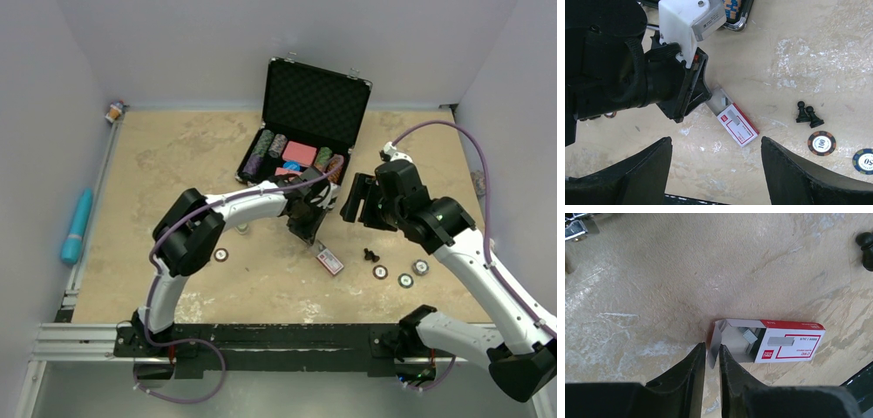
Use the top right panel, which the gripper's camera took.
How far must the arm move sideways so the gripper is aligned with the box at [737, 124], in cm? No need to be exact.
4 cm right.
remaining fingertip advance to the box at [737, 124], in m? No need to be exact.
0.14 m.
